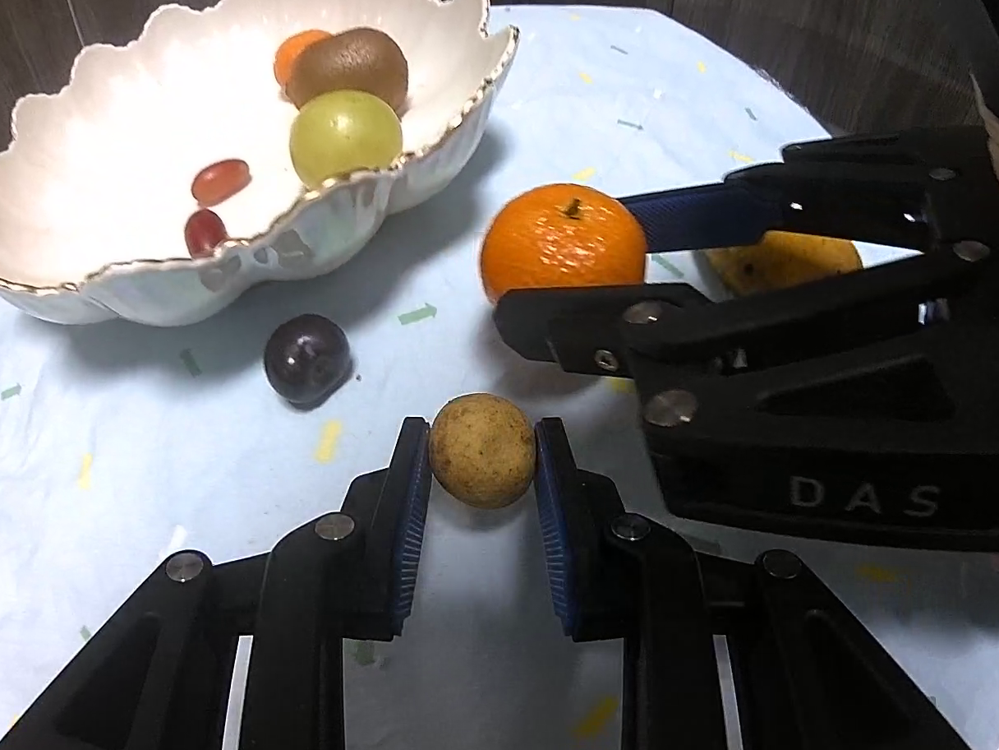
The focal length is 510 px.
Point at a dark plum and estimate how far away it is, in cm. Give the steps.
Location: (306, 355)
Edges: (277, 328), (337, 388)
Apparent size = sqrt((337 - 277)^2 + (388 - 328)^2) = 85 px
True size ≈ 2.7 cm
Distance = focal length * true size / apparent size = 510 * 2.7 / 85 = 16.2 cm
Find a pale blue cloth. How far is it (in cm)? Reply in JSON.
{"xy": [485, 711], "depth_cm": 9.9}
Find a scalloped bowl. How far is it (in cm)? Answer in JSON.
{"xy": [78, 229], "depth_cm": 19.4}
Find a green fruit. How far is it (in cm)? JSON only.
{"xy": [343, 132], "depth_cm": 18.1}
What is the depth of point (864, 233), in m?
0.103
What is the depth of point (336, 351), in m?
0.156
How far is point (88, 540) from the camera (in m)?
0.118
